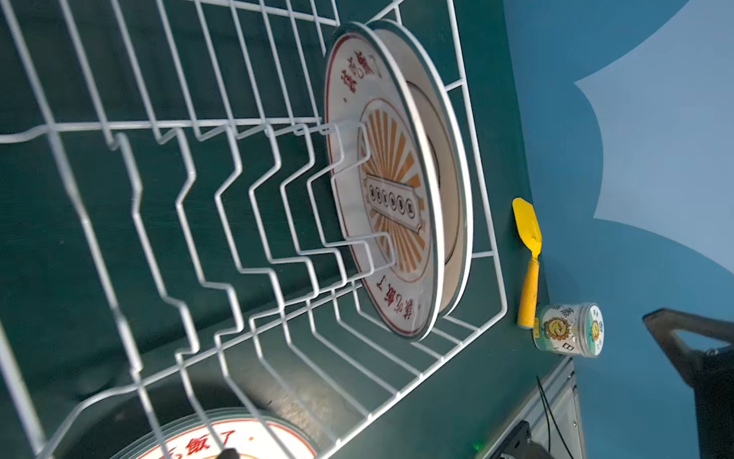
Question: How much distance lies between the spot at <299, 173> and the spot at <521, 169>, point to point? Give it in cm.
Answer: Roughly 44.1 centimeters.

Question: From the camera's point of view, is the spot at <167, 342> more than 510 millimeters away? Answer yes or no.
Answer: No

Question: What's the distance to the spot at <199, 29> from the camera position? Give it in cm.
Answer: About 26.8 centimeters from the camera.

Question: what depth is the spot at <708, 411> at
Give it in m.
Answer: About 0.201 meters from the camera.

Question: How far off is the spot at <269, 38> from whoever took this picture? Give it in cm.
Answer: About 30.4 centimeters.

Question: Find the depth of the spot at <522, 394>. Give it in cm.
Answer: Looks like 53.6 centimeters.

